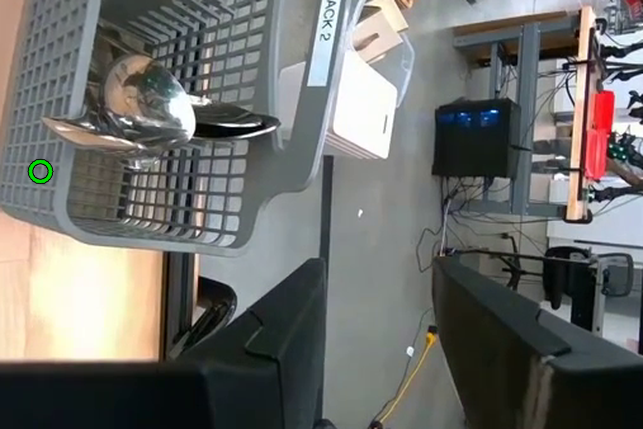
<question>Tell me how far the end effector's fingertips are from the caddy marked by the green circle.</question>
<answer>196 millimeters</answer>
